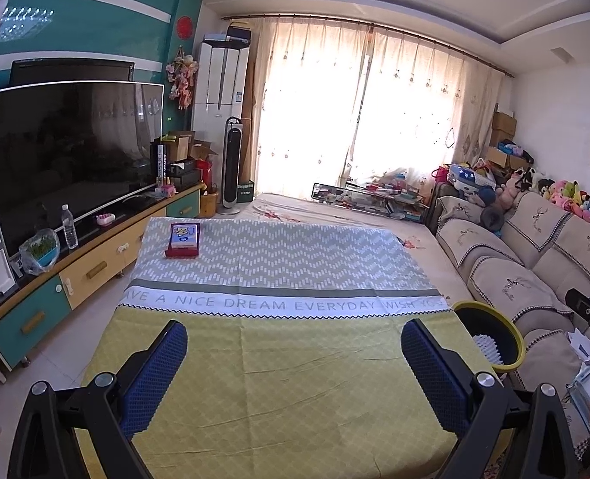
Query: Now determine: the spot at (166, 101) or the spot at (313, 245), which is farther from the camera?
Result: spot at (166, 101)
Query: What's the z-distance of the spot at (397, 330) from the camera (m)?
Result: 0.39
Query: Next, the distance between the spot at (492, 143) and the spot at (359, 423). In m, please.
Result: 3.45
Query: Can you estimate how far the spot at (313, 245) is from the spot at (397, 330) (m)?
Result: 0.29
